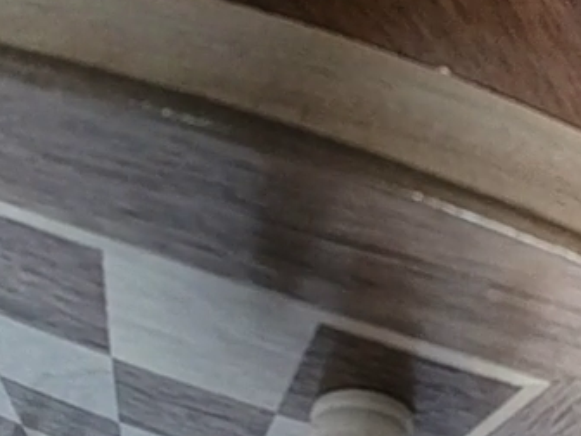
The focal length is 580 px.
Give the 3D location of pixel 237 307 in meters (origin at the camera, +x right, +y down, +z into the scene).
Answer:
(-0.007, 0.012, 0.078)

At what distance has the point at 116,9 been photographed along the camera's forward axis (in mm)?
67

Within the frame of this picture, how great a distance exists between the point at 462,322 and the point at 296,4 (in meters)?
0.04

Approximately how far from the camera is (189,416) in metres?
0.11

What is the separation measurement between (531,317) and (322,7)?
4.6 cm

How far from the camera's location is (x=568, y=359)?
0.227 ft

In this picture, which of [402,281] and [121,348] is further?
[121,348]

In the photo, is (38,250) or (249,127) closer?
(249,127)

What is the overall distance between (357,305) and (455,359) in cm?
1.6

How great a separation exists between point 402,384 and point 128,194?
0.155ft

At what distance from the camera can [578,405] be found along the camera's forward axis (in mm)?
76

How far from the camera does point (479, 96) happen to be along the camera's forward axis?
7.1 cm

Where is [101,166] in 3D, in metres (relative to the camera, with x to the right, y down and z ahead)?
(-0.022, -0.006, 0.065)

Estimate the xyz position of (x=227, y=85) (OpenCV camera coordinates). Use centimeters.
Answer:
(-0.7, -1.4, 6.1)

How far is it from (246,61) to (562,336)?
0.05 metres

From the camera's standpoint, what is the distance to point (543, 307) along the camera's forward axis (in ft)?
0.21

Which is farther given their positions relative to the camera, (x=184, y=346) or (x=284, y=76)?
(x=184, y=346)

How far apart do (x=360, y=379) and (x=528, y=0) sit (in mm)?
57

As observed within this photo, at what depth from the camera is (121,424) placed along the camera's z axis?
0.392ft

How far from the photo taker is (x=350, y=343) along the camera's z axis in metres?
0.08

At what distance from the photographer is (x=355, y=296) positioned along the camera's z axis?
70mm
